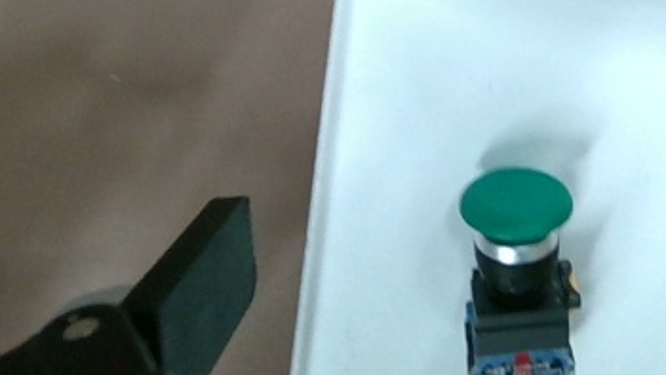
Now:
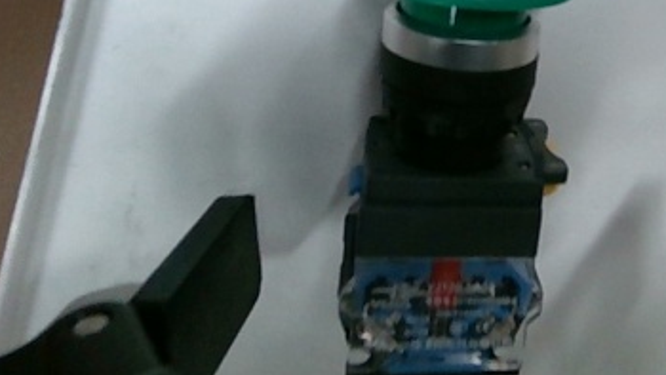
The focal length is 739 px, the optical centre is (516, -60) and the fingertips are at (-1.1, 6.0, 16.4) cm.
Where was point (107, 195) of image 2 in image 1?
[336, 325]
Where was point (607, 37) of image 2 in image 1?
[603, 207]
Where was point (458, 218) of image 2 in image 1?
[525, 333]
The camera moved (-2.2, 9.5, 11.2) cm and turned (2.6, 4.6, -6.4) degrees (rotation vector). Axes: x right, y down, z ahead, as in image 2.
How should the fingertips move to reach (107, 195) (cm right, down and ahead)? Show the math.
In image 1: (336, 325)
Lens distortion: small
With the camera's turn undone = (336, 325) rotated by (-2.6, -4.6, 6.4) degrees = (220, 352)
Parallax in y = 352 − 195 = 157 px
Pixels from centre = 352 − (-60) = 412 px
Depth = (focal length × move down − pixels from centre × move ahead) ÷ parallax = (739 × 9.5 − 412 × 11.2) ÷ 157 = (7020.5 − 4614.4) ÷ 157 = 2406.1 ÷ 157 = 15.3 cm
Right of the camera = (x − centre x) × depth ÷ focal length = (107 − 516) × 15.3 ÷ 739 = -8.5 cm
Down from the camera = (y − centre y) × depth ÷ focal length = (195 − (-60)) × 15.3 ÷ 739 = 5.3 cm
Offset = (right, down, depth) − fingertips = (-8.5, 5.3, 15.3) − (-1.1, 6.0, 16.4) = (-7.4, -0.7, -1.1) cm
Would the fingertips close on that exact spot? no
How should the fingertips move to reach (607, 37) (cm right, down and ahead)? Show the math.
In image 1: (603, 207)
Lens distortion: small
With the camera's turn undone = (603, 207) rotated by (-2.6, -4.6, 6.4) degrees = (512, 249)
Parallax in y = 249 − 37 = 212 px
Pixels from centre = 249 − (-60) = 309 px
Depth = (focal length × move down − pixels from centre × move ahead) ÷ parallax = (739 × 9.5 − 309 × 11.2) ÷ 212 = (7020.5 − 3460.8) ÷ 212 = 3559.7 ÷ 212 = 16.8 cm
Right of the camera = (x − centre x) × depth ÷ focal length = (607 − 516) × 16.8 ÷ 739 = 2.1 cm
Down from the camera = (y − centre y) × depth ÷ focal length = (37 − (-60)) × 16.8 ÷ 739 = 2.2 cm
Offset = (right, down, depth) − fingertips = (2.1, 2.2, 16.8) − (-1.1, 6.0, 16.4) = (3.2, -3.8, 0.4) cm
Would the fingertips close on that exact spot? no
